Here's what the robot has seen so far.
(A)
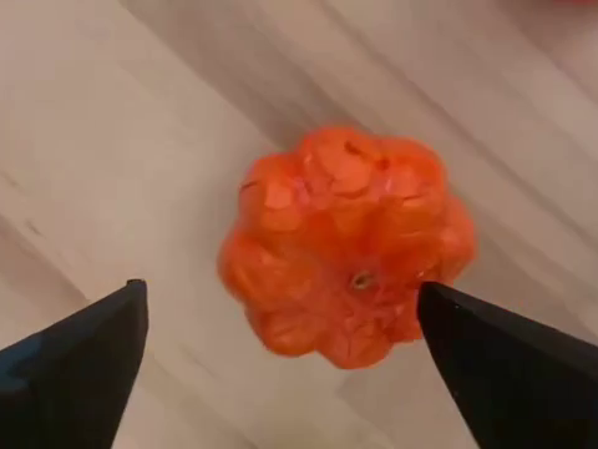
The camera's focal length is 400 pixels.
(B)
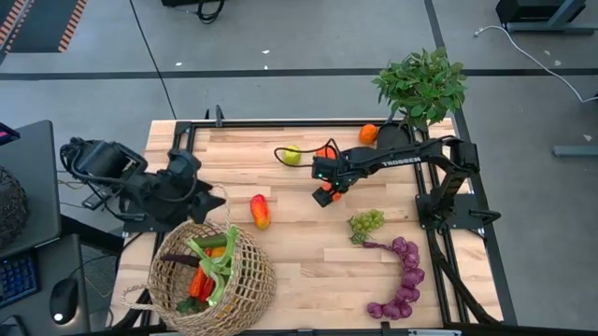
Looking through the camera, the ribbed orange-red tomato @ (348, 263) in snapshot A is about 4 inches away.
